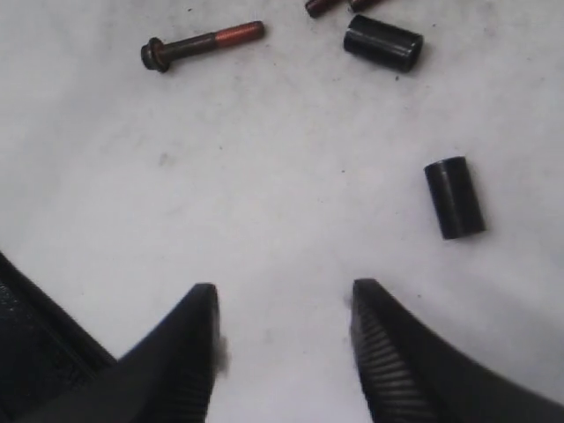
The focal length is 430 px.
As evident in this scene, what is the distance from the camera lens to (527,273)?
18.9 cm

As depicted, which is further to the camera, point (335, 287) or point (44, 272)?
point (44, 272)

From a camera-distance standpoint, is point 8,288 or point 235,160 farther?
point 8,288

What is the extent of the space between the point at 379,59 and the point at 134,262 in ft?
0.596

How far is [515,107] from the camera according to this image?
19.5 cm

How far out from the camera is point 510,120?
19.6cm

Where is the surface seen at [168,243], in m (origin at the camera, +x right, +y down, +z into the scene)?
(-0.069, 0.030, 0.256)

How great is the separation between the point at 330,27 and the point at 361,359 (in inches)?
6.94

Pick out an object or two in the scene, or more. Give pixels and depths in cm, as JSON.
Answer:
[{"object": "bolt", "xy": [204, 45], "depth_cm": 24.9}]

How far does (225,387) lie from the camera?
23.6 centimetres

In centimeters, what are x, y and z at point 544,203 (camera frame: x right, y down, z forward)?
(11.2, 0.5, 18.9)

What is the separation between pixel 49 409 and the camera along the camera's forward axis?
0.063 metres

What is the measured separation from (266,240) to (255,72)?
0.308 feet

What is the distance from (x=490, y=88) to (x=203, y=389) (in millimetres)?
177

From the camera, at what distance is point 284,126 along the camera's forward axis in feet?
0.771

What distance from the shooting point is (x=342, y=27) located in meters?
0.227

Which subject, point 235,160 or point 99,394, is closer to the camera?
point 99,394

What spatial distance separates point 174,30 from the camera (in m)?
0.266
